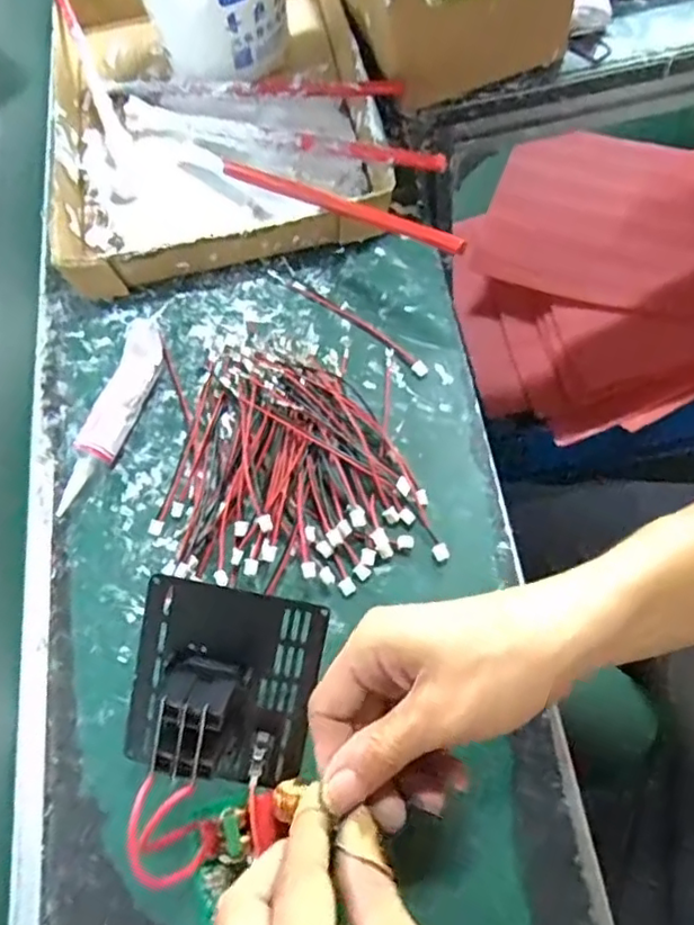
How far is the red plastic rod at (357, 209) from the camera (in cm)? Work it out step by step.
Opposite edges: (222, 164), (463, 249)
True size ≈ 16.8 cm
Size in the image = √((463 − 222)² + (249 − 164)²) = 256 px
Focal length ≈ 660 px
Depth = focal length × true size / size in the image = 660 × 16.8 / 256 = 43.3 cm
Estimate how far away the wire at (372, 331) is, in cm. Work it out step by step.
Opposite edges: (295, 281), (427, 373)
True size ≈ 10.7 cm
Size in the image = √((427 − 295)² + (373 − 281)²) = 161 px
Depth = focal length × true size / size in the image = 660 × 10.7 / 161 = 43.9 cm
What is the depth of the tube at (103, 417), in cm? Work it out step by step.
Opposite edges: (156, 317), (61, 517)
True size ≈ 14.1 cm
Size in the image = √((156 − 61)² + (517 − 317)²) = 221 px
Depth = focal length × true size / size in the image = 660 × 14.1 / 221 = 42.1 cm
